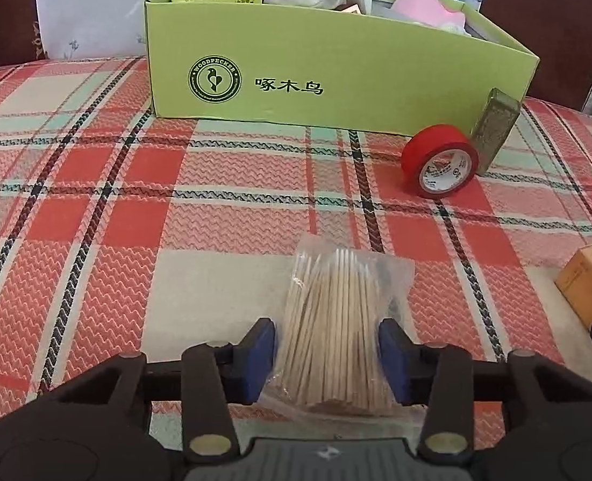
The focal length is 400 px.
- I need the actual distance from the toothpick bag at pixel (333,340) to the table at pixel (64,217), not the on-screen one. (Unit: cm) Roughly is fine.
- 16 cm
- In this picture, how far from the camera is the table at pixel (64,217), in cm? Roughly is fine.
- 20 cm
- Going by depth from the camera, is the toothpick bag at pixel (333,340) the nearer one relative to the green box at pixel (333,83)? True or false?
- true
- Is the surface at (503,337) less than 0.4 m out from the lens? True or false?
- true
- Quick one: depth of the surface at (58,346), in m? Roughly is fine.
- 0.15 m
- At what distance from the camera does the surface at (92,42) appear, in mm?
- 355 mm
